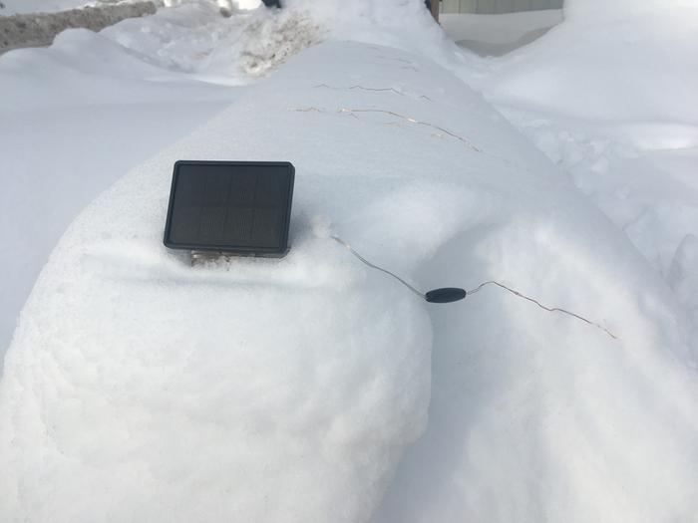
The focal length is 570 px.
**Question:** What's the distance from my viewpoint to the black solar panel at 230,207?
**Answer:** It's about 0.525 meters away.

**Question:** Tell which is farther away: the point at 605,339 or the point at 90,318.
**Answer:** I'd go with the point at 605,339.

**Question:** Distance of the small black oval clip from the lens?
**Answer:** 0.559 meters, roughly.

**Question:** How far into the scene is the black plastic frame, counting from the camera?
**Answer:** About 0.513 meters from the camera.

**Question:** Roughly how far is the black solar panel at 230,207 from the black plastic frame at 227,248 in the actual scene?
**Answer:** Straight line: 0.040 meters.

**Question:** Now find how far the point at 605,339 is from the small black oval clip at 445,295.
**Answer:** Roughly 0.209 meters.

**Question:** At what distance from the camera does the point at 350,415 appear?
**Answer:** That's 0.494 meters.

